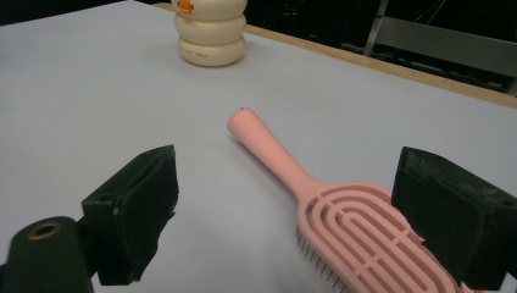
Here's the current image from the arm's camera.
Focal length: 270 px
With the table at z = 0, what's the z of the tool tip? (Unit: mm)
98 mm.
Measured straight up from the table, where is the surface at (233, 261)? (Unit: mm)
0 mm.
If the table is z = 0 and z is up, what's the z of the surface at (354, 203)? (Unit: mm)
29 mm.
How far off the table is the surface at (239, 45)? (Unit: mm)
26 mm.
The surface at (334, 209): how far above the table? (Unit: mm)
26 mm.
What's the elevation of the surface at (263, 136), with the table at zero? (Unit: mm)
33 mm.
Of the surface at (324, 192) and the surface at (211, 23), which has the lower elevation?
The surface at (324, 192).
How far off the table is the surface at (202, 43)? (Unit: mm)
37 mm.
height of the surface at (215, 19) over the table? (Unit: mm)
68 mm.
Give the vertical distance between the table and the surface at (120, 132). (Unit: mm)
0 mm.
